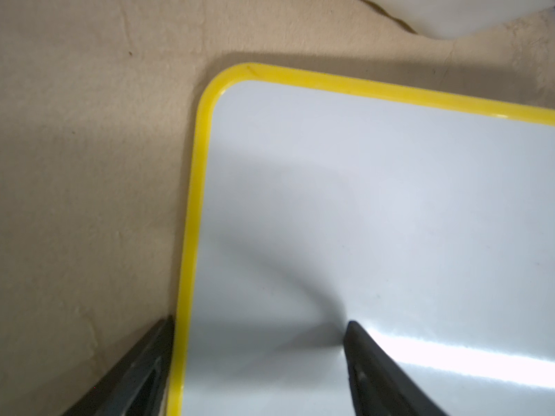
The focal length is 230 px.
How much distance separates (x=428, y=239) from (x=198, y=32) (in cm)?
11.3

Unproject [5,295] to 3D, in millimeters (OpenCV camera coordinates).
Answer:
(-83, 25, 65)

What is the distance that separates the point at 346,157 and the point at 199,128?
5.6 centimetres

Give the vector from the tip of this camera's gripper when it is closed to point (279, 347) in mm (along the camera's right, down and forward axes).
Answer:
(8, 5, 1)

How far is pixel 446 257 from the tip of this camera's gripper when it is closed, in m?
0.080

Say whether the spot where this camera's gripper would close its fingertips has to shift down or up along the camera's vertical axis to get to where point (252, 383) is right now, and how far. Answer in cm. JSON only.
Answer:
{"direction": "down", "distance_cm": 2.0}

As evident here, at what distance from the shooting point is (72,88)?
67 mm

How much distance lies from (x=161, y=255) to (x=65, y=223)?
0.031 m

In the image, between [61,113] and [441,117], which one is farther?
[441,117]

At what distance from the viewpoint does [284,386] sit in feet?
0.327

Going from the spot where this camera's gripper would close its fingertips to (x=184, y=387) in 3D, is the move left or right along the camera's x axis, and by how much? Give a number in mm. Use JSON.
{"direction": "left", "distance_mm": 29}

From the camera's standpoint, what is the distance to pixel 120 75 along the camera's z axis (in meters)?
0.072

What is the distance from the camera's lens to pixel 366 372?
0.079m

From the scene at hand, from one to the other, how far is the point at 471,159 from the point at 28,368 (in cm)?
16.9

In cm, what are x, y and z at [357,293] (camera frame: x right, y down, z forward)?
(3.1, 3.2, 9.7)

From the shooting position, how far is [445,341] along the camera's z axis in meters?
0.101

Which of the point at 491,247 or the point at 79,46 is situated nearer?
the point at 79,46

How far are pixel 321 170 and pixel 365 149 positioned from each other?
1.8 centimetres

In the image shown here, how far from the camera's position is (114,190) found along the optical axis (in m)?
0.075

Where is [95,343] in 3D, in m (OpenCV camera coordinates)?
(-0.062, 0.043, 0.075)

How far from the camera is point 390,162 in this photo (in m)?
0.093

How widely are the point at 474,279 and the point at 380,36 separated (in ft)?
0.338

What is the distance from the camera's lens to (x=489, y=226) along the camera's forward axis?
0.100m

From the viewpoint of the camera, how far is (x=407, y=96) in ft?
0.300

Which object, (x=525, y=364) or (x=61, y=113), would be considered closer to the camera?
(x=61, y=113)
